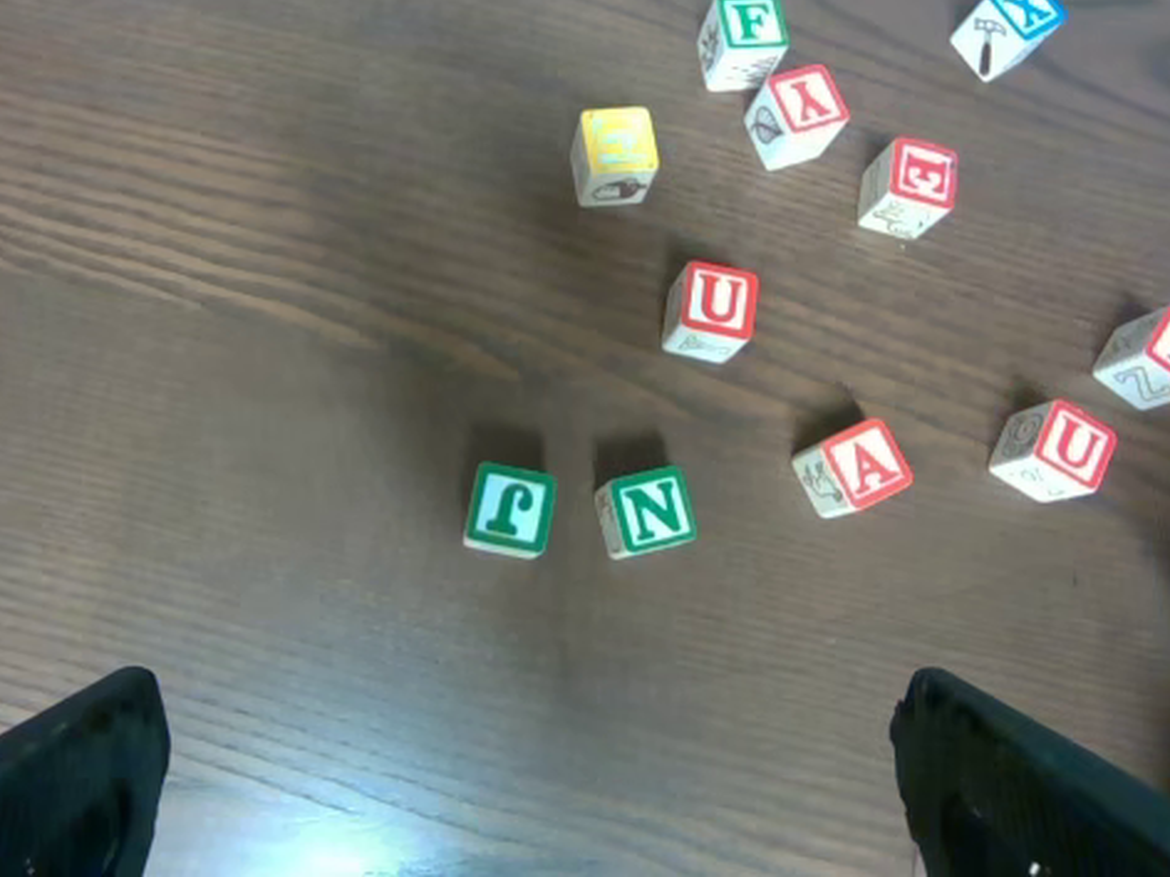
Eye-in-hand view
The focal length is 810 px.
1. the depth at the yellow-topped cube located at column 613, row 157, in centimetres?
Estimated at 34.6 cm.
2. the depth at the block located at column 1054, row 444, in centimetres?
Estimated at 33.2 cm.
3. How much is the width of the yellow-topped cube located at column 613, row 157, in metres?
0.035 m
